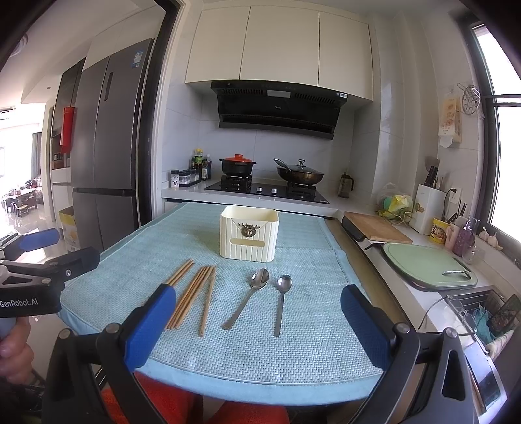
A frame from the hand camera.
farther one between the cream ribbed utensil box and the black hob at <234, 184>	black hob
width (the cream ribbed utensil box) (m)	0.159
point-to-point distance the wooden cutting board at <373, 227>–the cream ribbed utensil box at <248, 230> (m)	0.533
